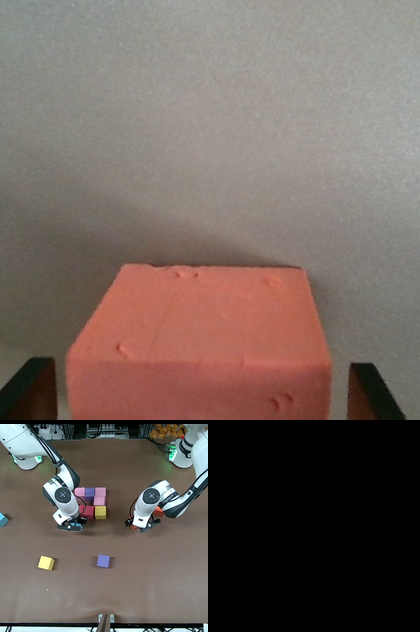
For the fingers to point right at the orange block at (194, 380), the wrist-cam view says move up.
